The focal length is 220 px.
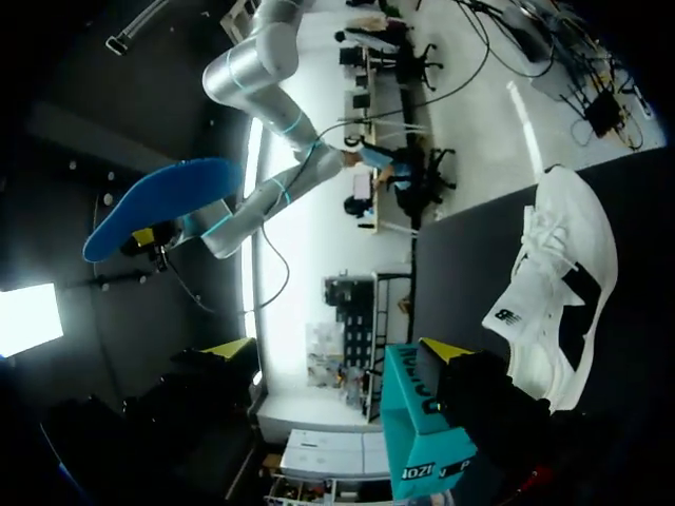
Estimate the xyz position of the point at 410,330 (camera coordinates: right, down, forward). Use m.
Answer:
(1.131, 1.116, 3.222)

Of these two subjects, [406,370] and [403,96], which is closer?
[406,370]

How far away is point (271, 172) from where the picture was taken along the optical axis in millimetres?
3236

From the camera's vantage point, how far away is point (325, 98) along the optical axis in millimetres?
3132

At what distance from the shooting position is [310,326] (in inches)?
129.92

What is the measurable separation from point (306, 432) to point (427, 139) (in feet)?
15.15

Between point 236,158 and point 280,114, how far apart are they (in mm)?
3187

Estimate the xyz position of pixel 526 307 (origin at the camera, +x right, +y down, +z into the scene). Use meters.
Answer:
(0.163, 0.042, 0.137)

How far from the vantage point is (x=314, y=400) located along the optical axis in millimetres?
3415

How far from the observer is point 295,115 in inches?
18.27

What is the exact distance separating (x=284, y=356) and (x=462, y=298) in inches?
138.41

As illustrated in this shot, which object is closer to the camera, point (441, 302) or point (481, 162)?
point (441, 302)

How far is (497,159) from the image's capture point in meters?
1.17

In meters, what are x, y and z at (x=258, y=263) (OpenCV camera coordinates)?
(-1.232, 0.065, 3.315)

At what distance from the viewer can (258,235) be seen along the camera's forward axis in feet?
10.80

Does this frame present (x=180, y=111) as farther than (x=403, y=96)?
No

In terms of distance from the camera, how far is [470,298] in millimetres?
434

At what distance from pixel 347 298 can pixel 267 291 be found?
1324mm

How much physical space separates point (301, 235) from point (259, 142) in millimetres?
1660

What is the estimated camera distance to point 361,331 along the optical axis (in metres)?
2.84

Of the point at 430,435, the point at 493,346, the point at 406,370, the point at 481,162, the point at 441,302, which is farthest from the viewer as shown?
the point at 481,162

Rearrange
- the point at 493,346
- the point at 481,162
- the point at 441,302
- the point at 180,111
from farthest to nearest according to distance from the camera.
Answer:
the point at 180,111 → the point at 481,162 → the point at 441,302 → the point at 493,346

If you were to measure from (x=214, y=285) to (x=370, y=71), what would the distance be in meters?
4.14
